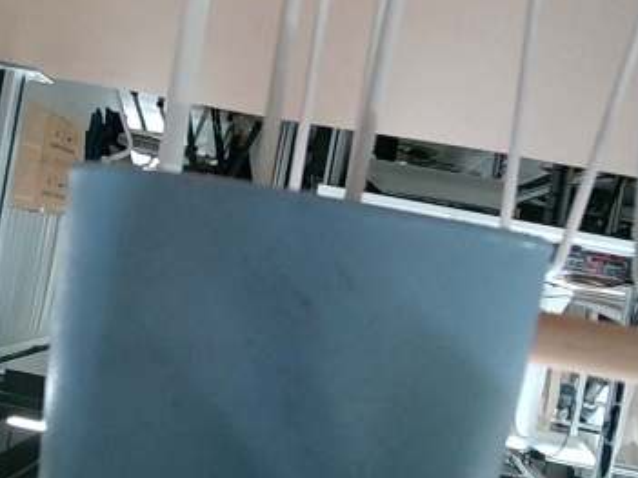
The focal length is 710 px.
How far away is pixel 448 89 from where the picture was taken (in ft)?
2.01

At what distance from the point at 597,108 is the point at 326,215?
0.57 metres

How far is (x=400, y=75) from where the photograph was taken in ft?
1.95

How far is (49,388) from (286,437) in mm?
34

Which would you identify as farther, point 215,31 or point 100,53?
point 100,53

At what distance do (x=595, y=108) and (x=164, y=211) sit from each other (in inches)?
22.63

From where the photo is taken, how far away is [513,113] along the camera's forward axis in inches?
25.62

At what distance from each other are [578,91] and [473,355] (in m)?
0.51

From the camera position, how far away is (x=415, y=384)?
0.09m

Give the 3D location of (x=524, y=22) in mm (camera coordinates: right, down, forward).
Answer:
(125, -132, 432)

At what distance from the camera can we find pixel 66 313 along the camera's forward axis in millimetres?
93

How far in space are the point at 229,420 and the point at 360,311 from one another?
21 mm

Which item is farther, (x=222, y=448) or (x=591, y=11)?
(x=591, y=11)

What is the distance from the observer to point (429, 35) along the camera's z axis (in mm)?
484

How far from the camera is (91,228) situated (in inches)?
3.45

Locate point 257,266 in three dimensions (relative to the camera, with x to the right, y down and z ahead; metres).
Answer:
(-0.007, 0.003, 0.082)

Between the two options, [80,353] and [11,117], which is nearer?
[80,353]

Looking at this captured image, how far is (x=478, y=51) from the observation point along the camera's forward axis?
501mm

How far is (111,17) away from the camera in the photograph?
577 millimetres

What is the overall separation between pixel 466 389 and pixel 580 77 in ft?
1.57

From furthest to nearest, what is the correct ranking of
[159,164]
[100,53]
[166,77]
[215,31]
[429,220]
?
[166,77], [100,53], [215,31], [159,164], [429,220]

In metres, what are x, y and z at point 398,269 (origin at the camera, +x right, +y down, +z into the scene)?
(0.009, 0.004, 0.084)

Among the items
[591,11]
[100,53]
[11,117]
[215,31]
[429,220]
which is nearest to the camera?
[429,220]
